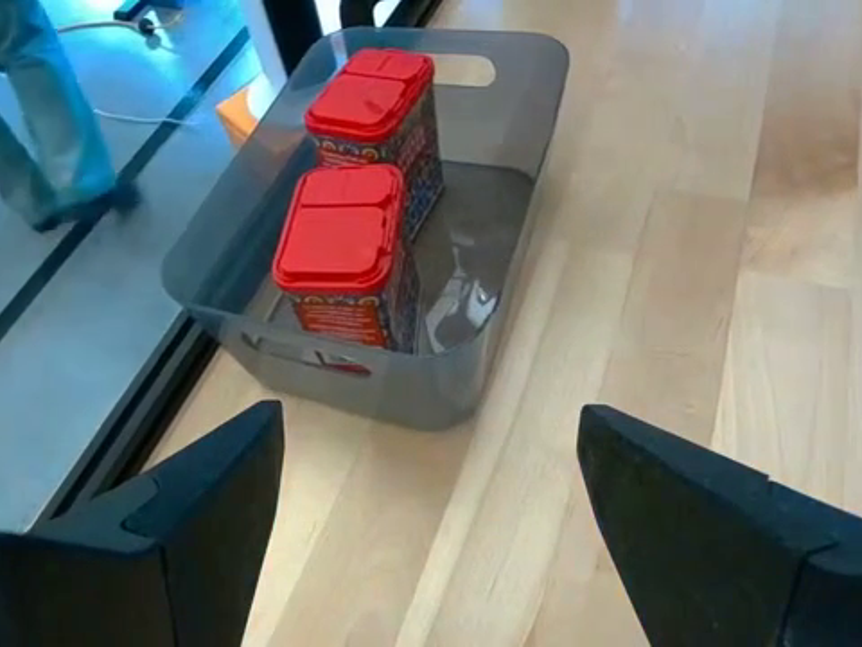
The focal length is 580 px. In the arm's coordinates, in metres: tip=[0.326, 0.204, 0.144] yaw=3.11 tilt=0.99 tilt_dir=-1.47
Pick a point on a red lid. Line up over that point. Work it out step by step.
Red lid: pixel (345, 214)
Going straight down, the gripper lands at: (469, 600)
Gap right in the image ≈ -0.031 m
Gap up in the image ≈ 0.129 m
Image right, in the arm's axes = (cos(yaw), sin(yaw)) = (cos(3.11), sin(3.11)) = (-1.000, 0.032)
Image up, in the arm's axes = (-sin(yaw), cos(yaw)) = (-0.032, -1.000)
Move = gap right × image right + gap up × image up = -0.031 × (-1.000, 0.032) + 0.129 × (-0.032, -1.000) = (0.027, -0.130) m
Target = tip + move = (0.326, 0.204) + (0.027, -0.130) = (0.353, 0.074) m
Distance to move = √(0.027² + (-0.130)²) = 0.133 m
Already lined up (within 0.02 m)? 0.133 ≥ 0.02, so no
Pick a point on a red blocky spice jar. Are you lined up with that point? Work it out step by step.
Red blocky spice jar: pixel (369, 119)
Going straight down, the gripper lands at: (469, 600)
Gap right in the image ≈ -0.020 m
Gap up in the image ≈ 0.188 m
Image right, in the arm's axes = (cos(yaw), sin(yaw)) = (cos(3.11), sin(3.11)) = (-1.000, 0.032)
Image up, in the arm's axes = (-sin(yaw), cos(yaw)) = (-0.032, -1.000)
Move = gap right × image right + gap up × image up = -0.020 × (-1.000, 0.032) + 0.188 × (-0.032, -1.000) = (0.014, -0.189) m
Target = tip + move = (0.326, 0.204) + (0.014, -0.189) = (0.340, 0.015) m
Distance to move = √(0.014² + (-0.189)²) = 0.190 m
Lined up (within 0.02 m)? 0.190 ≥ 0.02, so no
